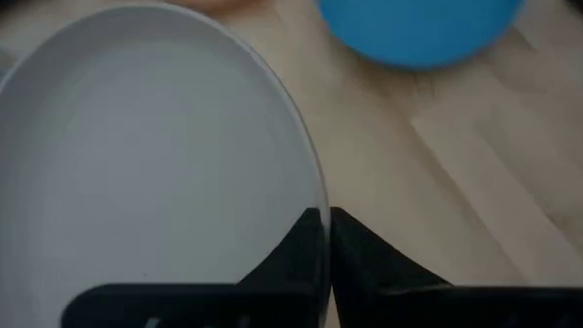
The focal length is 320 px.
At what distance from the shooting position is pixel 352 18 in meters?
0.319

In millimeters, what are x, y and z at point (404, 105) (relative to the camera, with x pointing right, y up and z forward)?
(104, 54, 292)

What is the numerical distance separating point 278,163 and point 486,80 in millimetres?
255

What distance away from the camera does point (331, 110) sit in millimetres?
305

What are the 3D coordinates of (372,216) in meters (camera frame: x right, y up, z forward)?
(0.069, -0.044, 0.269)

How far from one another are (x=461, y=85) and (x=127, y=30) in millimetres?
272

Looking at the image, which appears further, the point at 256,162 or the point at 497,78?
the point at 497,78

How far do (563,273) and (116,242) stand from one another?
0.303m

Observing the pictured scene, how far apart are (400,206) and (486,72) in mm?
150

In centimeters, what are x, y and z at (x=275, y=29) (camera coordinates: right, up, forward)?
(-1.7, 14.5, 34.6)

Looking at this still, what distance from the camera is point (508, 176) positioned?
10.16 inches

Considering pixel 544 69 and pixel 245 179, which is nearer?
pixel 245 179

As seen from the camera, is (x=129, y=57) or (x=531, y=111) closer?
(x=129, y=57)

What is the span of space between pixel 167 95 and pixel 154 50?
0.020 meters

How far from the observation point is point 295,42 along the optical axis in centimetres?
33.5

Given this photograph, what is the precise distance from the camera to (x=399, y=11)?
31.5 centimetres

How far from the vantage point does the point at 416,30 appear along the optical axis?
0.302m

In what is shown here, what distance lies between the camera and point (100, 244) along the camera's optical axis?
15.4cm

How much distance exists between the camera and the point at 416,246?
0.256 metres

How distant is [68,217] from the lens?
16.0 cm

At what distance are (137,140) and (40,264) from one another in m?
0.082
